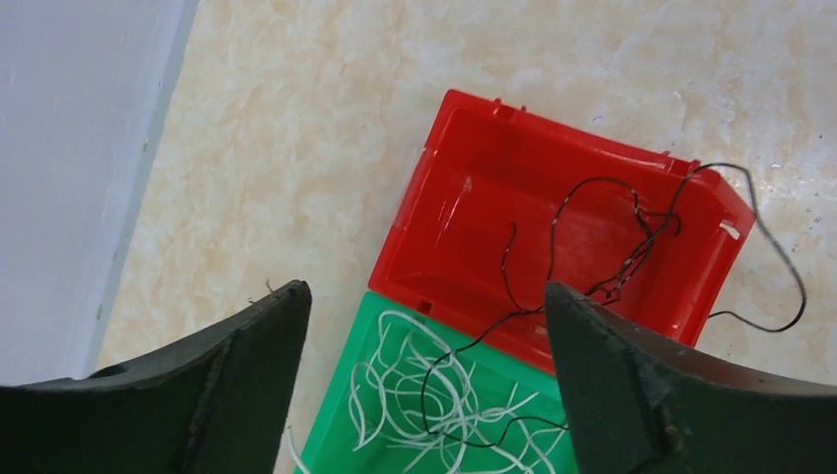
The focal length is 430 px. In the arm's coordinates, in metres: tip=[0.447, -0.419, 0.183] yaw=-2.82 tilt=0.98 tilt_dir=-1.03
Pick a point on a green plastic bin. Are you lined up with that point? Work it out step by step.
Green plastic bin: pixel (330, 454)
Spot straight below the gripper: (493, 280)
Gap right in the picture ≈ -0.084 m
Gap up in the picture ≈ -0.100 m
Picture right, in the arm's axes = (cos(yaw), sin(yaw)) = (cos(-2.82), sin(-2.82)) = (-0.949, -0.316)
Picture up, in the arm's axes = (-sin(yaw), cos(yaw)) = (0.316, -0.949)
Move = gap right × picture right + gap up × picture up = -0.084 × (-0.949, -0.316) + (-0.100) × (0.316, -0.949) = (0.048, 0.121) m
Target = tip + move = (0.447, -0.419) + (0.048, 0.121) = (0.495, -0.298) m
Length of the move = √(0.048² + 0.121²) = 0.130 m
Lined up (within 0.02 m)? 0.130 ≥ 0.02, so no
